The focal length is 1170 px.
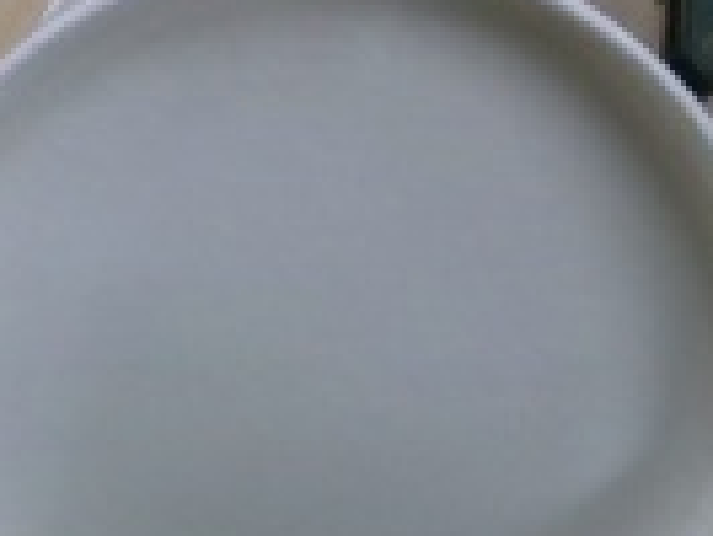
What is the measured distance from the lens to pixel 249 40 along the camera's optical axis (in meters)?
0.070

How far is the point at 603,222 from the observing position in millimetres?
75

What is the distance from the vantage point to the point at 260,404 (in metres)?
0.073

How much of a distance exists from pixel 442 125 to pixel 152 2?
0.019 m

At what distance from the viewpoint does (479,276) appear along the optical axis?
7.5cm

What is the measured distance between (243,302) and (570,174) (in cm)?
2.1

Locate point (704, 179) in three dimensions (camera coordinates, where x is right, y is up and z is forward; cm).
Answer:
(2.1, 0.5, 7.5)

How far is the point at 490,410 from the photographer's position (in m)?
0.076

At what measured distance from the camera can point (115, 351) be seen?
0.072m

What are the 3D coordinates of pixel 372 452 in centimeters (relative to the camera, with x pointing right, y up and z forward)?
(0.1, -1.2, 7.5)

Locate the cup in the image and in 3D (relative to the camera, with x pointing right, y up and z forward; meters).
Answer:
(324, 367), at (-0.002, -0.006, 0.074)

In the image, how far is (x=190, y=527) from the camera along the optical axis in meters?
0.073

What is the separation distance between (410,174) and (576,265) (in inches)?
0.47

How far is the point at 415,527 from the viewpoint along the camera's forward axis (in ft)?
0.248

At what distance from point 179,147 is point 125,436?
0.019m
